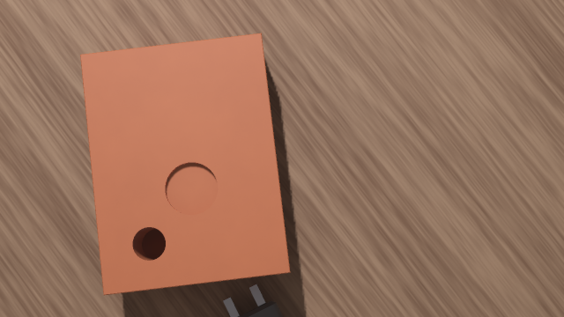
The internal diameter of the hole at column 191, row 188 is 37 millimetres.
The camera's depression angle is 84°.
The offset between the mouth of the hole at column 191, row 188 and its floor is 4 millimetres.
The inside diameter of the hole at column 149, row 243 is 23 millimetres.
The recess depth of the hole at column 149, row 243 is 40 millimetres.
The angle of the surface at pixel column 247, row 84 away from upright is 90°.
